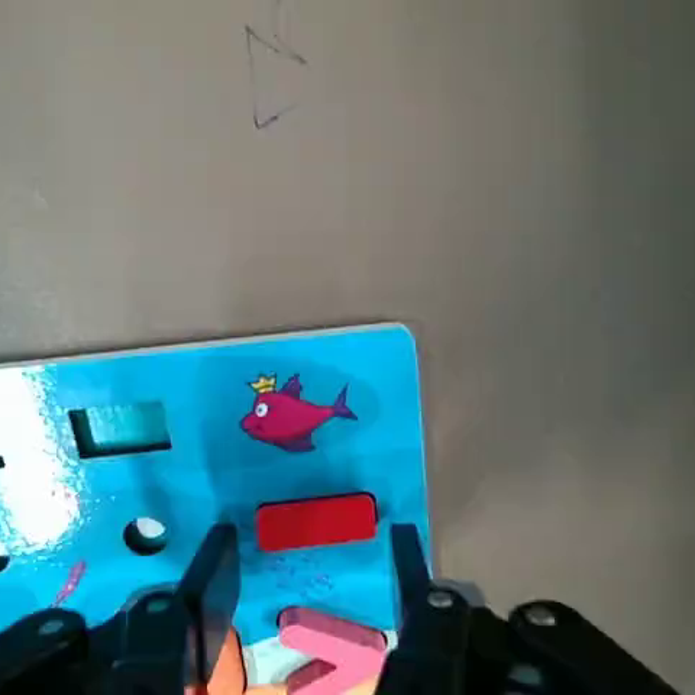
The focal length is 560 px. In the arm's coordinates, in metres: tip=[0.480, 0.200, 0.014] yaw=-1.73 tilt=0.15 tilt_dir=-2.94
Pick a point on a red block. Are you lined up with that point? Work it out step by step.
Red block: at (348, 517)
Where the gripper would land: (317, 540)
Error right in the image ≈ 0.009 m
Error up in the image ≈ 0.007 m
Image right, in the arm's axes = (cos(yaw), sin(yaw)) = (cos(-1.73), sin(-1.73)) = (-0.159, -0.987)
Image up, in the arm's axes = (-sin(yaw), cos(yaw)) = (0.987, -0.159)
Move = error right × image right + error up × image up = 0.009 × (-0.159, -0.987) + 0.007 × (0.987, -0.159) = (0.005, -0.010) m
Target = tip + move = (0.480, 0.200) + (0.005, -0.010) = (0.485, 0.190) m
Distance to move = √(0.005² + (-0.010)²) = 0.011 m
Lined up (within 0.02 m)? 0.011 < 0.02, so yes
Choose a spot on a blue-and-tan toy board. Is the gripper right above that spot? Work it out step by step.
Blue-and-tan toy board: at (80, 448)
Where the gripper would land: (317, 540)
Error right in the image ≈ -0.064 m
Error up in the image ≈ 0.028 m
Image right, in the arm's axes = (cos(yaw), sin(yaw)) = (cos(-1.73), sin(-1.73)) = (-0.159, -0.987)
Image up, in the arm's axes = (-sin(yaw), cos(yaw)) = (0.987, -0.159)
Move = error right × image right + error up × image up = -0.064 × (-0.159, -0.987) + 0.028 × (0.987, -0.159) = (0.038, 0.059) m
Target = tip + move = (0.480, 0.200) + (0.038, 0.059) = (0.518, 0.259) m
Distance to move = √(0.038² + 0.059²) = 0.070 m
Lined up (within 0.02 m)? 0.070 ≥ 0.02, so no
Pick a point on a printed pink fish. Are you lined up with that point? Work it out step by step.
Printed pink fish: at (283, 420)
Where the gripper would land: (317, 540)
Error right in the image ≈ -0.009 m
Error up in the image ≈ 0.034 m
Image right, in the arm's axes = (cos(yaw), sin(yaw)) = (cos(-1.73), sin(-1.73)) = (-0.159, -0.987)
Image up, in the arm's axes = (-sin(yaw), cos(yaw)) = (0.987, -0.159)
Move = error right × image right + error up × image up = -0.009 × (-0.159, -0.987) + 0.034 × (0.987, -0.159) = (0.035, 0.003) m
Target = tip + move = (0.480, 0.200) + (0.035, 0.003) = (0.515, 0.203) m
Distance to move = √(0.035² + 0.003²) = 0.035 m
Lined up (within 0.02 m)? 0.035 ≥ 0.02, so no
